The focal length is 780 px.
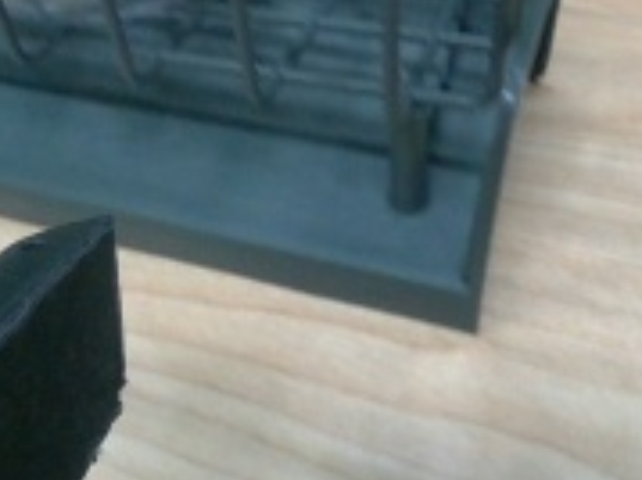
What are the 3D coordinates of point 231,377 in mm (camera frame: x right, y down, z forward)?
(-18, 29, 162)

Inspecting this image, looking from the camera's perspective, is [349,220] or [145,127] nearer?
[349,220]

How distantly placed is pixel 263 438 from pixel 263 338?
24 millimetres

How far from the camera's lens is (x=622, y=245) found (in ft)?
0.58

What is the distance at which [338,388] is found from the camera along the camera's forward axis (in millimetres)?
159

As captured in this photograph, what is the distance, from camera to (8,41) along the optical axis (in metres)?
0.16

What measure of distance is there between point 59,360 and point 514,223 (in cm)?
13.0

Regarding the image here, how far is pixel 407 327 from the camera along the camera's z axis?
0.17m

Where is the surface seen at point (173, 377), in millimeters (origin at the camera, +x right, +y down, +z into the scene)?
(-30, 29, 163)

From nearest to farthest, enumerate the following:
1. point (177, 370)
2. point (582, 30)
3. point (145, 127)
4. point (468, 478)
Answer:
point (468, 478) → point (177, 370) → point (145, 127) → point (582, 30)

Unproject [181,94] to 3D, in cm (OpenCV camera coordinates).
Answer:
(-3.3, -3.5, 18.7)

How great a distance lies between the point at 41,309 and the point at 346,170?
0.353ft

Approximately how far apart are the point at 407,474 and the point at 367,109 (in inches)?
3.25

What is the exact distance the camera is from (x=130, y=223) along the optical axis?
18.3 centimetres

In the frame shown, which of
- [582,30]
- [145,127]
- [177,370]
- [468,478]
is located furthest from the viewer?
[582,30]

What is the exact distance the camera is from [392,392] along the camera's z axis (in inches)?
6.17

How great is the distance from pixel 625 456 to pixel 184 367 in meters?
0.09

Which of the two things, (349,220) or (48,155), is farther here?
(48,155)

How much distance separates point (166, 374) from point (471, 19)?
114mm

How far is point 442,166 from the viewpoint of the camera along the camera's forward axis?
17.1 cm

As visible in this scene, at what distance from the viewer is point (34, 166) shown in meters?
0.19

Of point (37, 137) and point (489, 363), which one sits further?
point (37, 137)

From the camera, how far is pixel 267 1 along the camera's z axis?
0.662 feet
